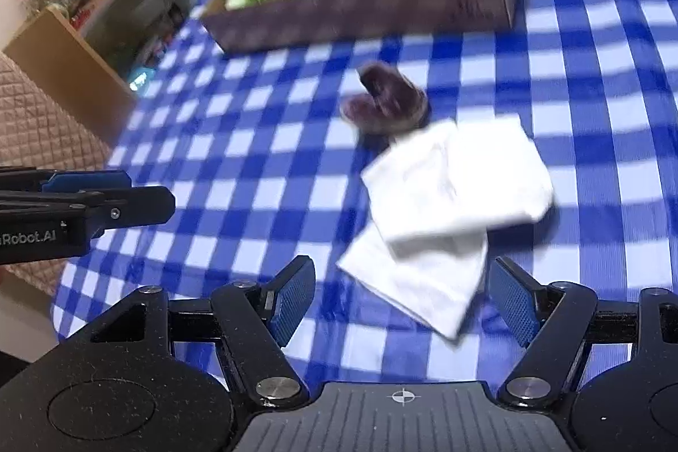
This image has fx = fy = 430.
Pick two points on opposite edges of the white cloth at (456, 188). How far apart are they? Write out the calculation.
Real size ≈ 14.5 cm
Opposite edges: (379, 296), (509, 116)
Size in pixels = √((509 - 379)² + (296 - 116)²) = 222 px
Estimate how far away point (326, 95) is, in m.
0.38
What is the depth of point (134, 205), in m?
0.17
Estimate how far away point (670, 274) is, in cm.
20.6
